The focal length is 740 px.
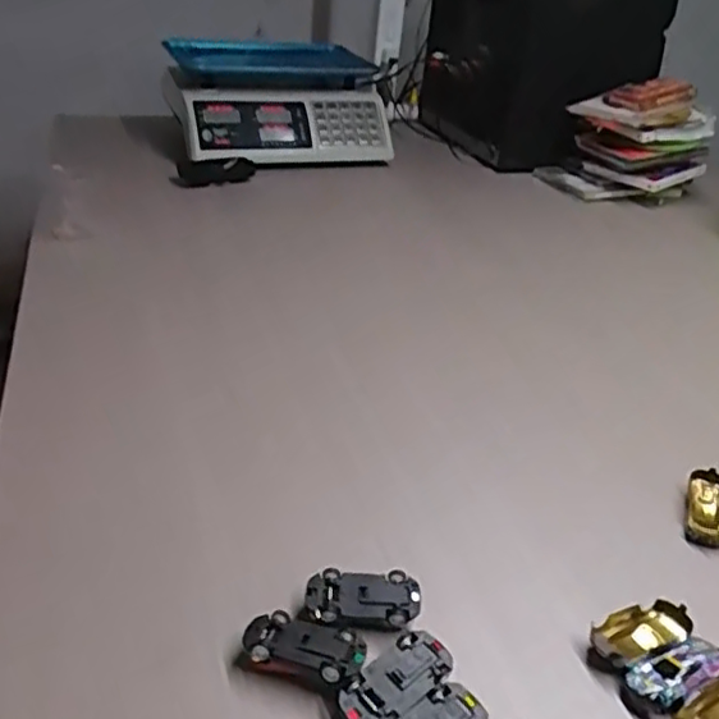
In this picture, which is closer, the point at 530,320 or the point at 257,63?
the point at 257,63

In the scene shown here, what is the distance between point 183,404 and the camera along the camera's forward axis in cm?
133.5

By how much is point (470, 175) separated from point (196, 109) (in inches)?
19.16

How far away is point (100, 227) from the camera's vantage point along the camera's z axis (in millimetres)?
1058

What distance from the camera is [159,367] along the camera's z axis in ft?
4.08

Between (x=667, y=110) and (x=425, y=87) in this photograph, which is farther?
(x=425, y=87)

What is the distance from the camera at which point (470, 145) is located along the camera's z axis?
126.5 centimetres

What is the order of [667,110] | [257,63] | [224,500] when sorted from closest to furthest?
[667,110] → [257,63] → [224,500]

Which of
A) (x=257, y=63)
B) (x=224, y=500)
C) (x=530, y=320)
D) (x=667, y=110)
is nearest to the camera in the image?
(x=667, y=110)

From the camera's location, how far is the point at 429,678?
1.250ft

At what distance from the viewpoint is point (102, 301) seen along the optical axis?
1.12 m

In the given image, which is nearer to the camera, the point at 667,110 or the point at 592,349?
the point at 667,110

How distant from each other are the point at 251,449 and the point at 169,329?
1.109 ft

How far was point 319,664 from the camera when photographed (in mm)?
380

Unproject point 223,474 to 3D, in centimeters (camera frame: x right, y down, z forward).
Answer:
(-27.1, 22.7, 146.7)

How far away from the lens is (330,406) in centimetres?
142.8

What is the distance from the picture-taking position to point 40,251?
0.96 m

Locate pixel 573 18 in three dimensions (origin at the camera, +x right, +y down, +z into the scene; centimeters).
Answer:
(33.2, -52.9, 114.6)

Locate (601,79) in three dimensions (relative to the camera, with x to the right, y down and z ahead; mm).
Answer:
(408, -471, 1244)

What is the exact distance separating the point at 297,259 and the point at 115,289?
321 mm

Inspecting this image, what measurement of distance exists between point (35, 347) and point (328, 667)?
37.08 inches

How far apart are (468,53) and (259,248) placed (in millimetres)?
487

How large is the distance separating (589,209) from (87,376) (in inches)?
34.12
